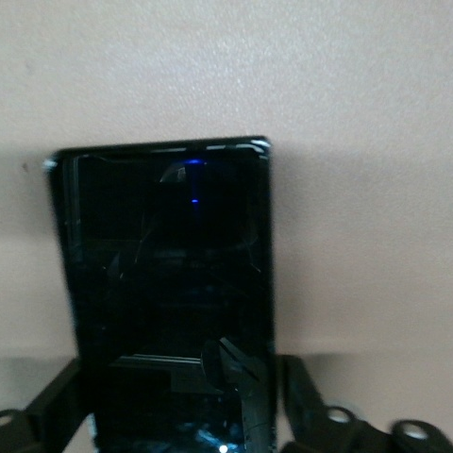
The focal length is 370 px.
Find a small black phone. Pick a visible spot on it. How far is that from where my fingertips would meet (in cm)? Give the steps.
Where the fingertips would meet: at (187, 368), depth ≈ 16.4 cm
Small black phone: at (164, 222), depth ≈ 11.9 cm
Ahead = object depth - fingertip depth = 11.9 - 16.4 = -4.5 cm
Right of the fingertips ≈ -0.4 cm
Down from the fingertips ≈ -6.5 cm
Straight-line distance = √(ahead² + right² + down²) = √((-4.5)² + (-0.4)² + (-6.5)²) = 7.9 cm
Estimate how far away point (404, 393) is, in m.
0.150
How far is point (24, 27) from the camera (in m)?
0.106
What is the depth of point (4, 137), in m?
0.115
